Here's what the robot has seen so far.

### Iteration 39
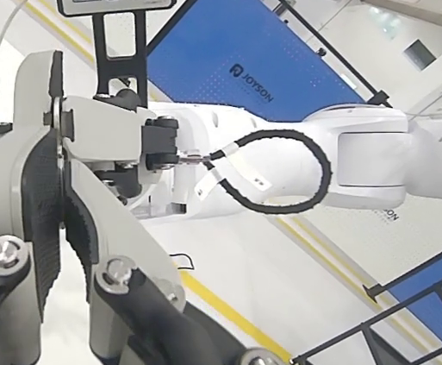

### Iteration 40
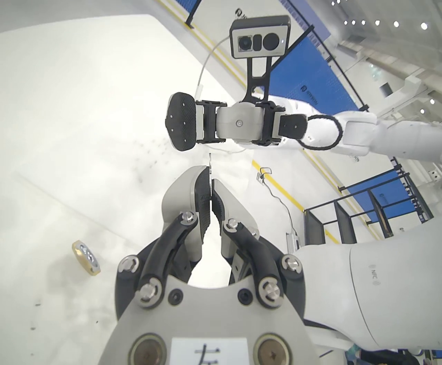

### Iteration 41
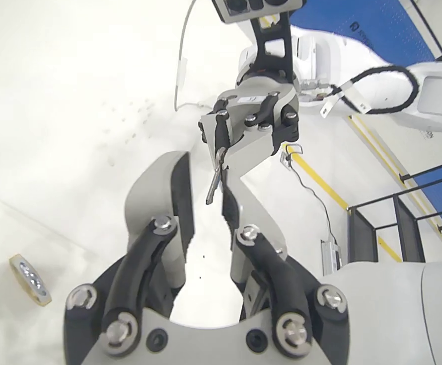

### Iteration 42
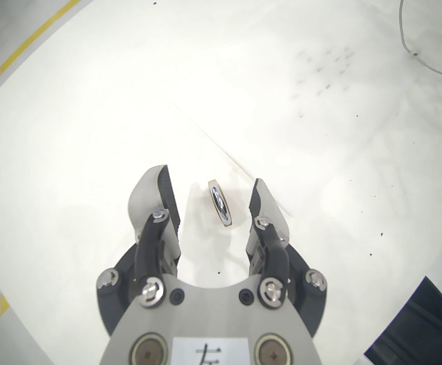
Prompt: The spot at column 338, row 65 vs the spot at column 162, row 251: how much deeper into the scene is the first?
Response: Roughly 12 cm farther from the camera.

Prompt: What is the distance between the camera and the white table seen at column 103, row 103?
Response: Estimated at 20 cm.

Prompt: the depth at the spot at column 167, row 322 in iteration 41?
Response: Depth: 6 cm.

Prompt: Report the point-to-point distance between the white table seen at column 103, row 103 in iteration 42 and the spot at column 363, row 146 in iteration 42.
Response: roughly 32 cm

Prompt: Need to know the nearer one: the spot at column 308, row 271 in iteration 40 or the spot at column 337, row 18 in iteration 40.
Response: The spot at column 308, row 271 in iteration 40.

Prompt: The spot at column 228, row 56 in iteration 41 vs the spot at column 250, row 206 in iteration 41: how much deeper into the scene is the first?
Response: Something like 43 cm.

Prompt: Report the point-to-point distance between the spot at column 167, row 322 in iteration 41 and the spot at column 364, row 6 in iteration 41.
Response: Somewhere around 302 cm.

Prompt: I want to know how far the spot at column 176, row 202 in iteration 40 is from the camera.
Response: Approximately 10 cm.

